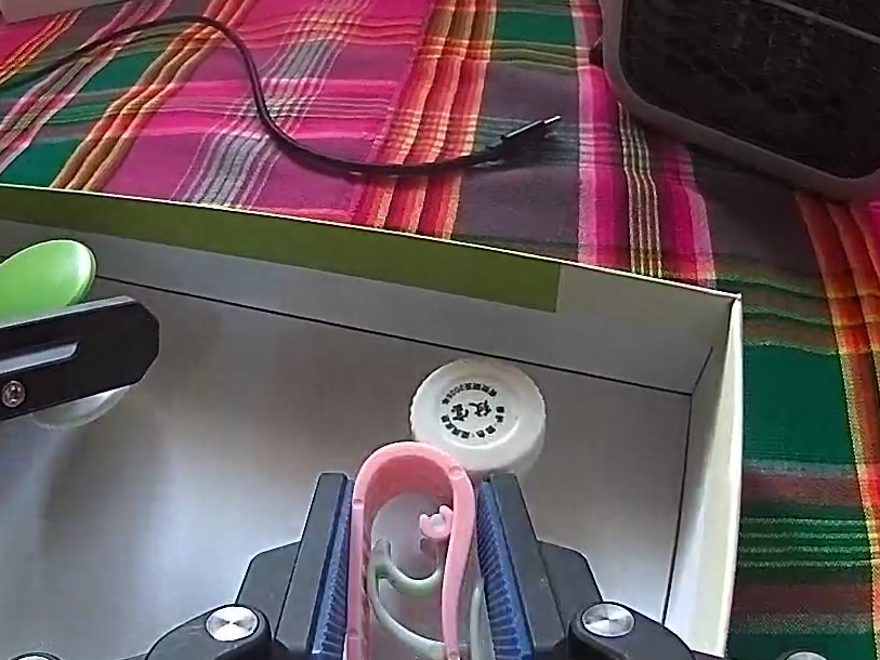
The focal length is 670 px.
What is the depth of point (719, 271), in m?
0.173
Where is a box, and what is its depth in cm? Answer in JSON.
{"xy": [724, 469], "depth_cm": 10.2}
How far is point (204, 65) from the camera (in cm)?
27.6
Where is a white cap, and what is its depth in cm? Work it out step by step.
Pixel: (477, 414)
Opposite edges: (410, 405), (546, 426)
Apparent size = √((546 − 410)² + (426 − 405)²) = 138 px
Actual size ≈ 2.7 cm
Distance = focal length × actual size ÷ apparent size = 670 × 2.7 ÷ 138 = 13.1 cm
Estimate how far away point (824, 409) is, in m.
0.143
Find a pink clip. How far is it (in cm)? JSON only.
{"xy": [415, 466], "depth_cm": 12.0}
